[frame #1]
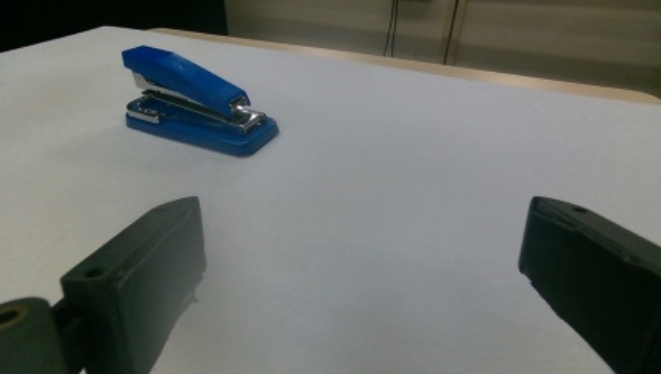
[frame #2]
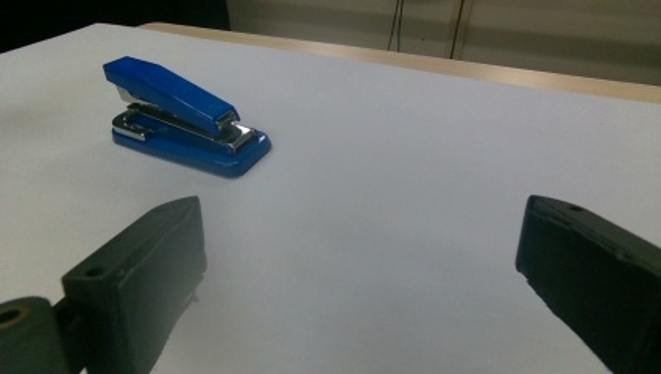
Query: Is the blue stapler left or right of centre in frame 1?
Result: left
